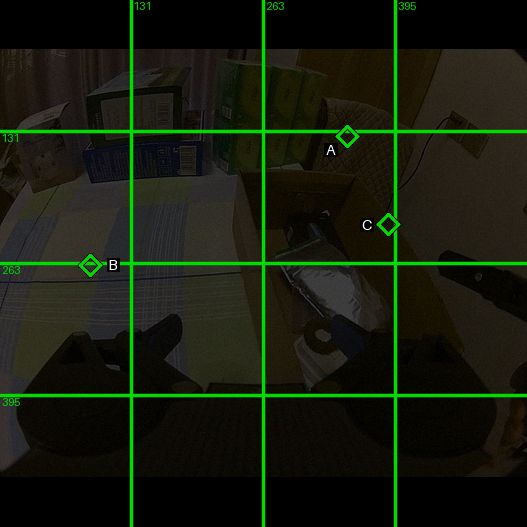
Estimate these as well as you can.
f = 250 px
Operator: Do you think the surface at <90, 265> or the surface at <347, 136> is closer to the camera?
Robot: The surface at <90, 265>
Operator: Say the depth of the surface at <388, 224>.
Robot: About 0.336 metres
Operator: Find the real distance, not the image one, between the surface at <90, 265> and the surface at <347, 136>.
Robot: About 0.743 metres
